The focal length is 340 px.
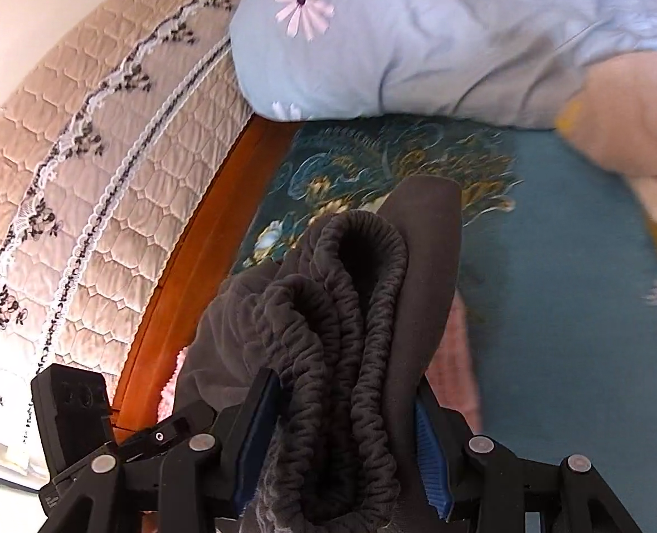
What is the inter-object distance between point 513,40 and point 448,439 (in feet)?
1.651

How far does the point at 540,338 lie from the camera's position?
287mm

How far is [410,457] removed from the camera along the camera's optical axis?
99mm

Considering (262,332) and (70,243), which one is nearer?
(262,332)

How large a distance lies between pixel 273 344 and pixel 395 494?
0.224ft

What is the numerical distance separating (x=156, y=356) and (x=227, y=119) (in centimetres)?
48.6

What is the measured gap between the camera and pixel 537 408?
258 mm

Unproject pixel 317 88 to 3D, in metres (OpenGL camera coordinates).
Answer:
(-0.021, 0.316, -0.551)

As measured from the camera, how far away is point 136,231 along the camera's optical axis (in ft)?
1.739

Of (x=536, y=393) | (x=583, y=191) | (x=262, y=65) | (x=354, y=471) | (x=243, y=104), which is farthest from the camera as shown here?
(x=243, y=104)

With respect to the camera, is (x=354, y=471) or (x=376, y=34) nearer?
(x=354, y=471)

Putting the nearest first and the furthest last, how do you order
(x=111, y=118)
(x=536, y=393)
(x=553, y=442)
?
(x=553, y=442)
(x=536, y=393)
(x=111, y=118)

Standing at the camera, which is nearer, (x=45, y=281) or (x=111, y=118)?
(x=45, y=281)

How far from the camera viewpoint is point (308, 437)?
9.9 centimetres

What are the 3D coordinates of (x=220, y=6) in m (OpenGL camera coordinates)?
(-0.246, 0.596, -0.586)

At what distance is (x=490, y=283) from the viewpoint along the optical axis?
351 mm

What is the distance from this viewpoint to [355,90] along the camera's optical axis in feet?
1.710

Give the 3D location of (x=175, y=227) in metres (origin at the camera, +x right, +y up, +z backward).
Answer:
(-0.281, 0.074, -0.584)

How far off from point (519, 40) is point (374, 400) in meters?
0.498

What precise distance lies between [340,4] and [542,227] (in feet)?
1.504

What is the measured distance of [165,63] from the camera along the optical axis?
53.3cm

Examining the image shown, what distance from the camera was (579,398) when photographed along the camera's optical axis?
9.27 inches

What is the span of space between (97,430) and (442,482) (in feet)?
0.857
